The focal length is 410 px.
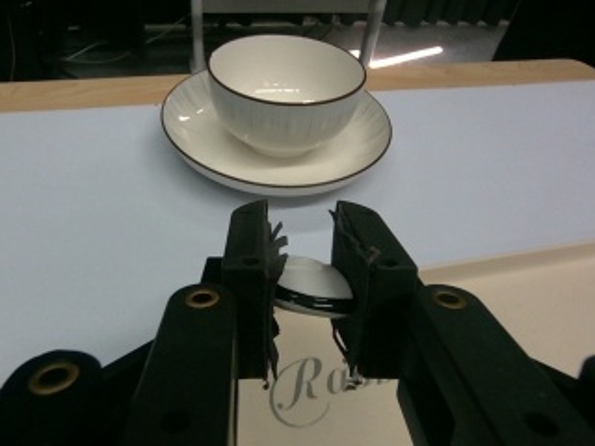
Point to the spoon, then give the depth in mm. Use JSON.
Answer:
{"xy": [311, 287], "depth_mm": 93}

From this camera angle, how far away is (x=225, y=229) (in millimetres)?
272

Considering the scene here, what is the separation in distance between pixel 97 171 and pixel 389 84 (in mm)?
351

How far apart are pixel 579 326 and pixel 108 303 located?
27.7 centimetres

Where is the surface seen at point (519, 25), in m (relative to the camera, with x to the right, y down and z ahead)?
(0.717, -0.643, 1.365)

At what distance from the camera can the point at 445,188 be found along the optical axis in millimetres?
333

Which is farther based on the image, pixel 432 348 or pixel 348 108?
pixel 348 108

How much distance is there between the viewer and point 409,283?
0.262 ft

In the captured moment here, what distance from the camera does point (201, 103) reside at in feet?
1.12

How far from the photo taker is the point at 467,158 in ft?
1.20

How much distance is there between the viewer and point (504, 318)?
0.25 metres

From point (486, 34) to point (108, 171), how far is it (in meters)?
2.53

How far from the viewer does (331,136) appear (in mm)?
296

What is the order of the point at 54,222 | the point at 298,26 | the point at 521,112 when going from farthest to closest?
1. the point at 298,26
2. the point at 521,112
3. the point at 54,222

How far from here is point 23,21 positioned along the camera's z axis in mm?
1158

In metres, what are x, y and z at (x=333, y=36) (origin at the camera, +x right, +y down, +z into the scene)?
(0.179, -0.941, 2.049)

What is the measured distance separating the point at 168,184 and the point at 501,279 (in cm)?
23.7

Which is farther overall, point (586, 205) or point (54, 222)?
point (586, 205)
